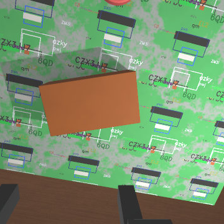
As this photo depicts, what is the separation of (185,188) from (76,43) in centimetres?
49.6

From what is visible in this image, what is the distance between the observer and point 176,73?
43.0 centimetres

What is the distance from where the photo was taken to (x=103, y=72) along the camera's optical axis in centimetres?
41.1

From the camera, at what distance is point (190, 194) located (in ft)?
1.751

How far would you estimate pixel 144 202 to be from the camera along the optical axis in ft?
4.551

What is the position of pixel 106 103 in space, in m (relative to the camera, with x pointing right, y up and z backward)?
(-0.014, 0.018, -0.348)

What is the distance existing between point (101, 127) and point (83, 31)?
21.6 centimetres

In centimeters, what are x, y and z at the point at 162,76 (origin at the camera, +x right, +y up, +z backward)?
(11.9, 8.6, -42.8)

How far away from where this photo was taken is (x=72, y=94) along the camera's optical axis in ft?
1.102

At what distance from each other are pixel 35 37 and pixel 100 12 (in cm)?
15.2

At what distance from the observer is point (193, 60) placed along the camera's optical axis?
0.426 metres

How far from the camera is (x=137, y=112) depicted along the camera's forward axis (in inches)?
14.18

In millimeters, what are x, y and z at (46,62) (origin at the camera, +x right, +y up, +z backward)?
(-152, 115, -390)

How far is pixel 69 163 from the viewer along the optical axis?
467mm

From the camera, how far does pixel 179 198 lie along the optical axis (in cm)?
53.3
